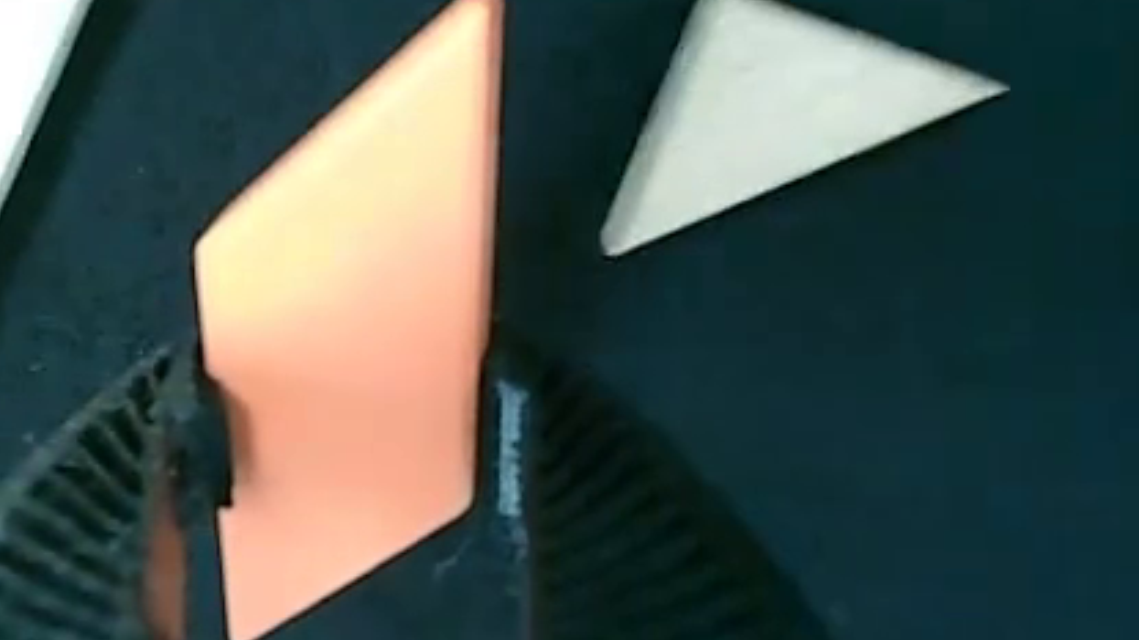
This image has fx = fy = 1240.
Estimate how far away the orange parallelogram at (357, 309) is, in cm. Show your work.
True size ≈ 2.9 cm
Opposite edges: (199, 304), (487, 314)
Apparent size = √((487 - 199)² + (314 - 304)²) = 288 px
Depth = focal length × true size / apparent size = 1240 × 2.9 / 288 = 12.5 cm
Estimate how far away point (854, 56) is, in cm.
15.0
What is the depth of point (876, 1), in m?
0.153
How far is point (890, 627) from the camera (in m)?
0.188
